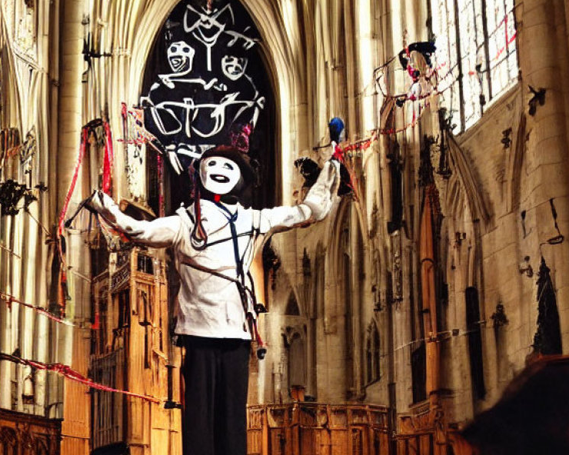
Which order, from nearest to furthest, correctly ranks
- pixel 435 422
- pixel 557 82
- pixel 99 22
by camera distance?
pixel 557 82 → pixel 435 422 → pixel 99 22

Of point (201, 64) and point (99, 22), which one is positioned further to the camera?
point (201, 64)

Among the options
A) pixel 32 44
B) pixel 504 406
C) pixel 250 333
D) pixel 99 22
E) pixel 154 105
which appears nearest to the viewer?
pixel 504 406

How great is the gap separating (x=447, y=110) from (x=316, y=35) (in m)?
9.80

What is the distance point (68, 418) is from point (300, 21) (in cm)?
1474

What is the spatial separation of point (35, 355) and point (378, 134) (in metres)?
7.35

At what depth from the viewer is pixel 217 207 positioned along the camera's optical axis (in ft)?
26.4

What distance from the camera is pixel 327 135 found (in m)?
26.3

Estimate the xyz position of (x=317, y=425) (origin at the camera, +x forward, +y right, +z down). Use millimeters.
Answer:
(18907, 539, 3264)

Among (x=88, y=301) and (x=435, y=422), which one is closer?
(x=435, y=422)

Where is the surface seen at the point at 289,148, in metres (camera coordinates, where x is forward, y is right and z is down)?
(29.92, 0.13, -2.05)

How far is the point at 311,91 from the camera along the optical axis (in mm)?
29267

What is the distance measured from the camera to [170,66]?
33.8 metres

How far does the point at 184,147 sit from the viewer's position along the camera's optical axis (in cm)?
3267

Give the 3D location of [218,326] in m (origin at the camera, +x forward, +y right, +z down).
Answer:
(7.61, -0.44, 0.66)

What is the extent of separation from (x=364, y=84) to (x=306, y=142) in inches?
236

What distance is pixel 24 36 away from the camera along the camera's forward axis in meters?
21.7

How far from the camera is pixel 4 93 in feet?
65.5

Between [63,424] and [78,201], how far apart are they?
14.5 feet

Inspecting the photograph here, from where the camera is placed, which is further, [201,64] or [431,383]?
[201,64]

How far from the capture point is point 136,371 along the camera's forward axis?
70.1 feet

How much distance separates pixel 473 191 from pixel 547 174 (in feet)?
17.6

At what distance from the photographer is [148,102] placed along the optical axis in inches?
1301
